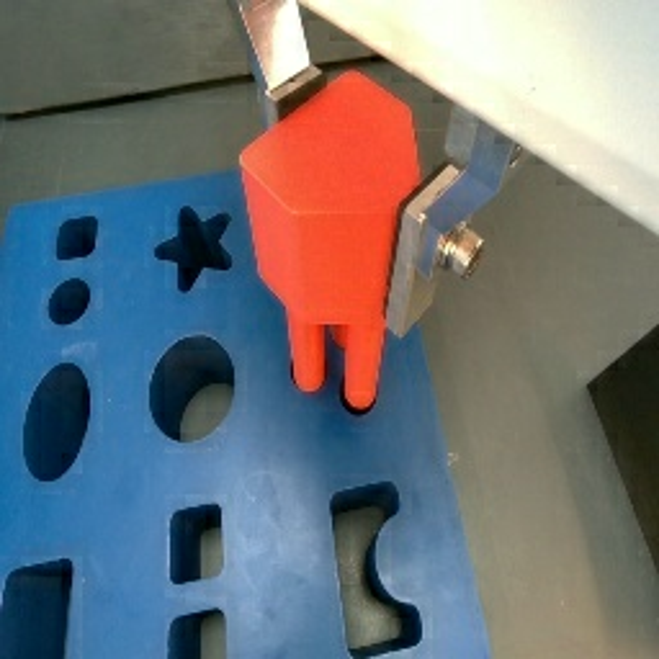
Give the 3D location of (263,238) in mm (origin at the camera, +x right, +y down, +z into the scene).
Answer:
(-20, -24, 136)

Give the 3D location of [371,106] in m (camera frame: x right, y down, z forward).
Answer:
(0.017, -0.058, 0.138)

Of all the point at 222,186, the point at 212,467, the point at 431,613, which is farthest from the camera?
the point at 222,186

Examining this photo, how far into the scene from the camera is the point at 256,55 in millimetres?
127

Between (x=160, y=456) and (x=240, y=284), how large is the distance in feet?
0.257

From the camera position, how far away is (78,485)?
0.621 ft

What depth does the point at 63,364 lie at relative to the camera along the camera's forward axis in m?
0.207

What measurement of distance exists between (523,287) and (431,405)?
5.07 inches

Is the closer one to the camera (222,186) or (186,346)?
(186,346)

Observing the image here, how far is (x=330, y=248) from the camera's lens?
124 mm

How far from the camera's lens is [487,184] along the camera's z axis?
0.313ft

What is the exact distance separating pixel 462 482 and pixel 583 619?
0.076 meters

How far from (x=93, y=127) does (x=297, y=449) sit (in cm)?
29.0

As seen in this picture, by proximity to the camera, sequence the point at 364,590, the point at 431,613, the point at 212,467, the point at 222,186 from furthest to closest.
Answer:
the point at 222,186
the point at 364,590
the point at 212,467
the point at 431,613

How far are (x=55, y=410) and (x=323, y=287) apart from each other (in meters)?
0.169

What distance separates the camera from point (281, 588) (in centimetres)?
16.9

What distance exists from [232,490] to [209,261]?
4.72 inches

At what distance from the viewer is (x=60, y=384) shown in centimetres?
21.2

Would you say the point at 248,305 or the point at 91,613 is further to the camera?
the point at 248,305

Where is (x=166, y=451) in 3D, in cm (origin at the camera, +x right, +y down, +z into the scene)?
(-7.5, 4.3, 19.3)

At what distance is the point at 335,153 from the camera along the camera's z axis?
12.8cm

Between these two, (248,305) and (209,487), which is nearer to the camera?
(209,487)

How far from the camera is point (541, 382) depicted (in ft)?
0.835
